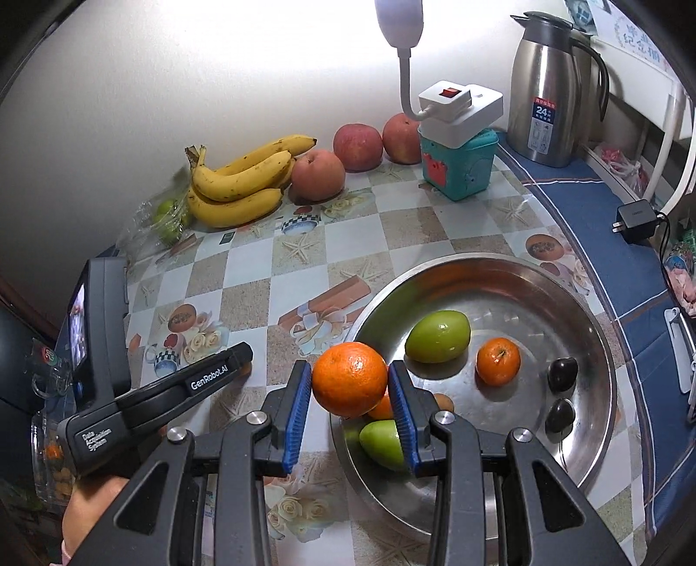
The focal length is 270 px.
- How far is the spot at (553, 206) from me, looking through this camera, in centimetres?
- 27 cm
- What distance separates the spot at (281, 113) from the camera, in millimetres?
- 358 mm
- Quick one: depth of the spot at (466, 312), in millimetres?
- 223 mm
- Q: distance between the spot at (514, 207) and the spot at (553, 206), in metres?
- 0.07 m
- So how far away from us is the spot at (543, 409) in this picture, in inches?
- 6 in
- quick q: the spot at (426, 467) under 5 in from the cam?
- yep
